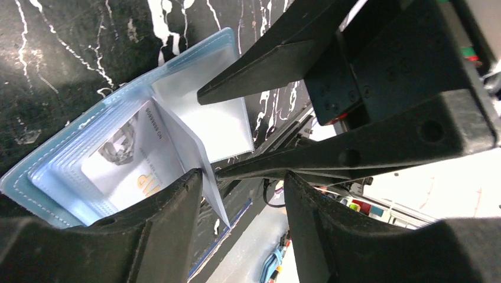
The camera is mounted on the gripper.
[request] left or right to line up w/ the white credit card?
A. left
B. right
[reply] A
